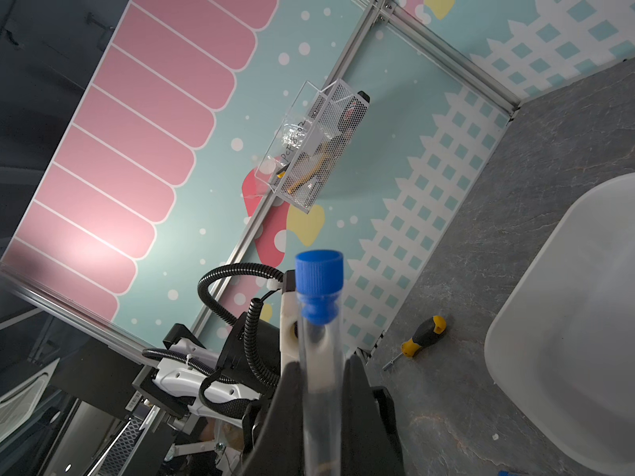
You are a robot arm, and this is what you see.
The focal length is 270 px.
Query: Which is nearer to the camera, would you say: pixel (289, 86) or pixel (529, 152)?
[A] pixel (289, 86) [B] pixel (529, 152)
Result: B
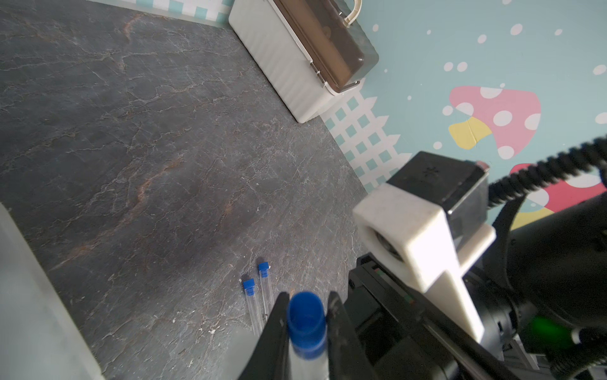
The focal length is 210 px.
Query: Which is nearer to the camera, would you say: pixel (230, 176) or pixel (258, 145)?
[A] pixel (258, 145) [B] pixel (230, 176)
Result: B
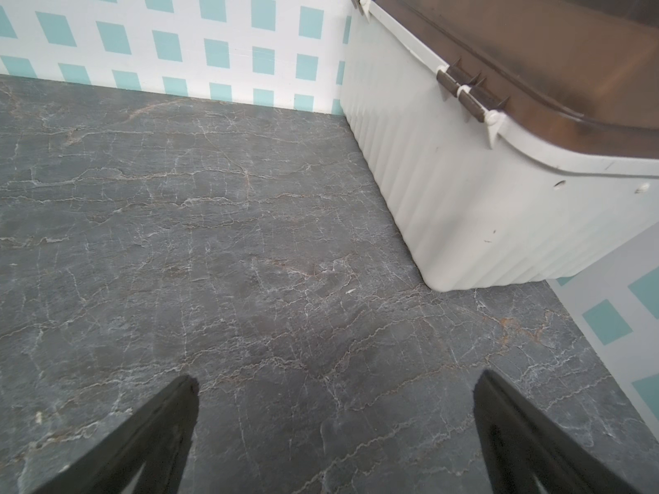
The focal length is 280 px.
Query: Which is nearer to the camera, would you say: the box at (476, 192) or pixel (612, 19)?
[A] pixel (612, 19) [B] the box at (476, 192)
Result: A
